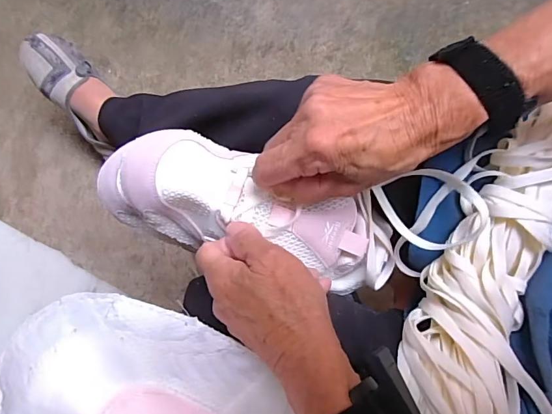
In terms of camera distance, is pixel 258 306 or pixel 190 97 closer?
pixel 258 306

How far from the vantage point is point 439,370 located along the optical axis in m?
0.281

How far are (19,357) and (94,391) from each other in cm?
5.0

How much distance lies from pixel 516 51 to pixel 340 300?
0.667ft

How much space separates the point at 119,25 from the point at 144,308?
66.8 cm

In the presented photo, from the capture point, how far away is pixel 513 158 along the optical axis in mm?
304

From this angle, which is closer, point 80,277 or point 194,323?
point 194,323

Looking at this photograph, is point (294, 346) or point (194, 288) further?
point (194, 288)

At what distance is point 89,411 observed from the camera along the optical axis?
24.7 cm

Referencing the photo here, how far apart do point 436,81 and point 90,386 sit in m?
0.288

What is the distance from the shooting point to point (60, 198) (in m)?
0.666

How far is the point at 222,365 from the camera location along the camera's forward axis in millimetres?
286

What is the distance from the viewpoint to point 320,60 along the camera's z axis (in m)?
0.748

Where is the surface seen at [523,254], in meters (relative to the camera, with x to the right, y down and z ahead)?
(0.177, 0.034, 0.306)

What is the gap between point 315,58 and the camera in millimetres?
748

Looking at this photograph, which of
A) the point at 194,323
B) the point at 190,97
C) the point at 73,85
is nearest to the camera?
the point at 194,323

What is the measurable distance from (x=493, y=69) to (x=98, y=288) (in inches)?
23.57

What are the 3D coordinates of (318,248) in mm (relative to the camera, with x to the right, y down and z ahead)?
(32, 32, 314)

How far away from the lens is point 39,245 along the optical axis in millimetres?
645

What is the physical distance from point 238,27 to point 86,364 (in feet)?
2.203

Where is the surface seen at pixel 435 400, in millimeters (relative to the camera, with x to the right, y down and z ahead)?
(101, 124, 268)

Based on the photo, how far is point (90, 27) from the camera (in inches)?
29.20

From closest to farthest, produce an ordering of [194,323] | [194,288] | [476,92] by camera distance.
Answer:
1. [476,92]
2. [194,323]
3. [194,288]
